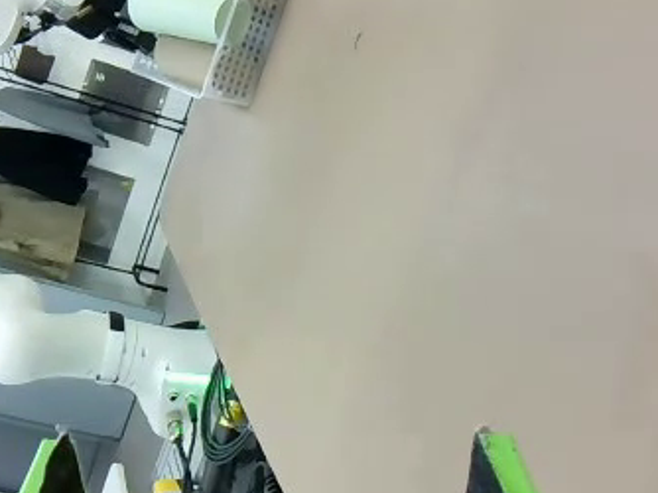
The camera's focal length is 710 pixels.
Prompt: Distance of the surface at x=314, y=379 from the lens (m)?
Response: 0.556

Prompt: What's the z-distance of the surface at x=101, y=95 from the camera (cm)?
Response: 399.5

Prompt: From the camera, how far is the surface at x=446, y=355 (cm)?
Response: 41.6

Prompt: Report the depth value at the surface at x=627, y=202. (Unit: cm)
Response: 32.0

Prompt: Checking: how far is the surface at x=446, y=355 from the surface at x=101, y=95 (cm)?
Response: 395.7

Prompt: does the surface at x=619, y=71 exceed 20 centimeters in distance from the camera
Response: yes

